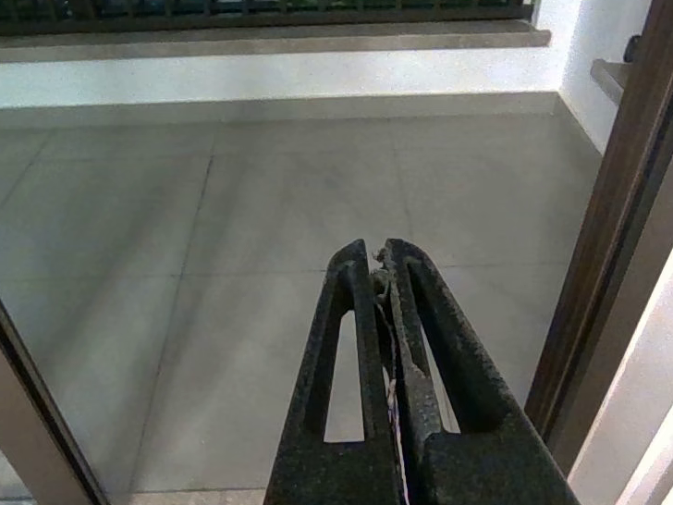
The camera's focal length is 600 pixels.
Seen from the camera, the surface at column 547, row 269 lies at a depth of 59.9 inches.
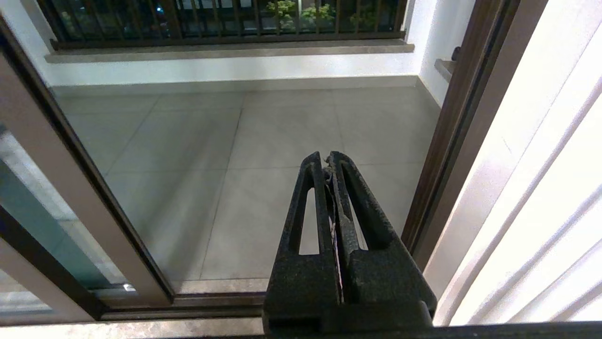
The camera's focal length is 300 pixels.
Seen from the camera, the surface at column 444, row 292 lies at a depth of 27.2 inches.
